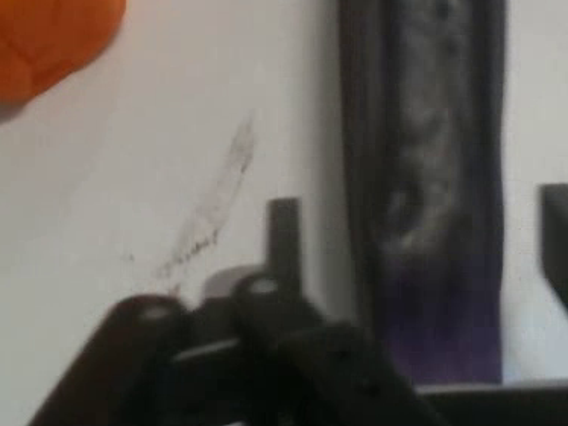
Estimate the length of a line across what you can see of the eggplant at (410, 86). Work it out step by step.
Real size ≈ 3.8 cm
Opposite edges: (342, 86), (501, 86)
Size in the image = 501 - 342 = 159 px
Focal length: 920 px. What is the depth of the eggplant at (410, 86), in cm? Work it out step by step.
Depth = focal length · real size / size in the image = 920 · 3.8 / 159 = 22.0 cm
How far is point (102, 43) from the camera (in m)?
0.24
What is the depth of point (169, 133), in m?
0.24
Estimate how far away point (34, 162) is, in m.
0.24
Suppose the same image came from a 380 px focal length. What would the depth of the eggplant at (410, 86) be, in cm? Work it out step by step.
Depth = focal length · real size / size in the image = 380 · 3.8 / 159 = 9.1 cm
